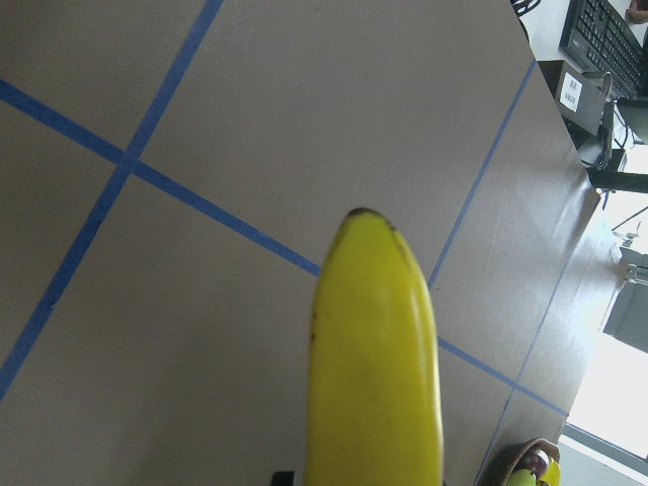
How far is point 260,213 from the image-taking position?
1.288 ft

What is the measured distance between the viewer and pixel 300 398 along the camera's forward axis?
47.9 cm

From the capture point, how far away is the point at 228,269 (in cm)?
38.4

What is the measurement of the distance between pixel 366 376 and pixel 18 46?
26.5 centimetres

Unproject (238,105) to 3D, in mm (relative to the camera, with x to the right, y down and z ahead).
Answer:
(-65, -105, 356)

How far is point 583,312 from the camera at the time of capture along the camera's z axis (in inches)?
40.37

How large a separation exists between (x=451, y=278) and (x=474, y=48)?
0.282 metres

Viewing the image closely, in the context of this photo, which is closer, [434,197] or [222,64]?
[222,64]

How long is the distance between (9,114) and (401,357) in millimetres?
260

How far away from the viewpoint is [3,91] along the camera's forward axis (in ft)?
0.847

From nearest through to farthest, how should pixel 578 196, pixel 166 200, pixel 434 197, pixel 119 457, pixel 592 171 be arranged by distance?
1. pixel 166 200
2. pixel 119 457
3. pixel 434 197
4. pixel 578 196
5. pixel 592 171

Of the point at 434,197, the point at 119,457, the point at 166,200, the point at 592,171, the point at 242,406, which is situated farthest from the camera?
the point at 592,171

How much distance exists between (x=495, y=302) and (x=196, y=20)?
1.923ft

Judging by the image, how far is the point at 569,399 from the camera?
1.109m

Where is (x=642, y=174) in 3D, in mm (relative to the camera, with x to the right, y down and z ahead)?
(665, -147, 977)

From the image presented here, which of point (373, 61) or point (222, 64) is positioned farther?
point (373, 61)

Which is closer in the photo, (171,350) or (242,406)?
(171,350)

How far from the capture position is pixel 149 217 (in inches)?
13.00

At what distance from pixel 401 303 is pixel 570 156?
30.46 inches

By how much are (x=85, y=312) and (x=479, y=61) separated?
19.19 inches

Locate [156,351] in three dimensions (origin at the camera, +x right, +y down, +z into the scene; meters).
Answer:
(-0.128, 0.082, 0.358)

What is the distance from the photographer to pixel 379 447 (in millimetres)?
127

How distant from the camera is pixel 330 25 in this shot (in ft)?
1.294
